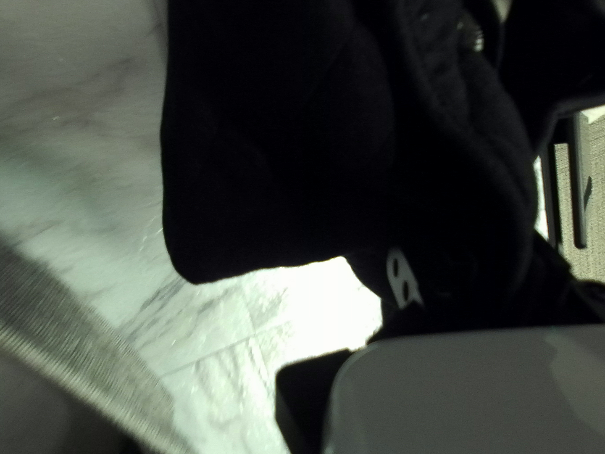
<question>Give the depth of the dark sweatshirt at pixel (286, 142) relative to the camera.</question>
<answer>11.1 cm</answer>
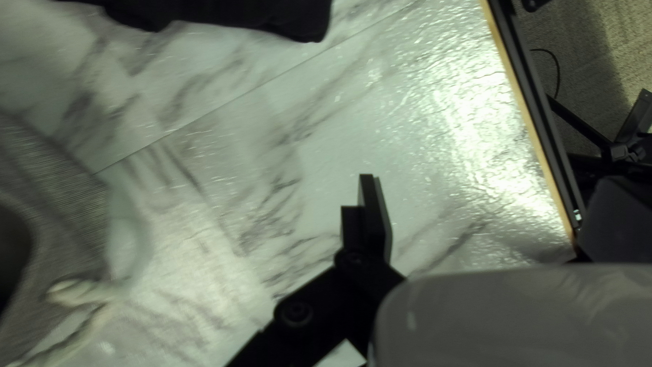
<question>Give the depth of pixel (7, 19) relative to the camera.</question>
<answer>29.8 cm</answer>
